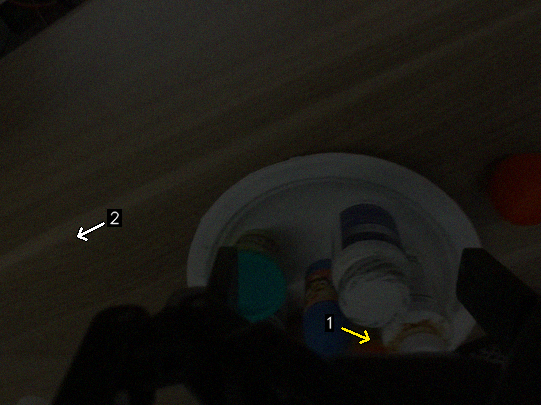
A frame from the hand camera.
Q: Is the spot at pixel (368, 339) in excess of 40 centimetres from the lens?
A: No
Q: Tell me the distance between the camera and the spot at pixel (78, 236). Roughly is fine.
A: Around 34 centimetres
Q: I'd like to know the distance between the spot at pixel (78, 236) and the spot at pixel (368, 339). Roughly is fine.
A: Around 24 centimetres
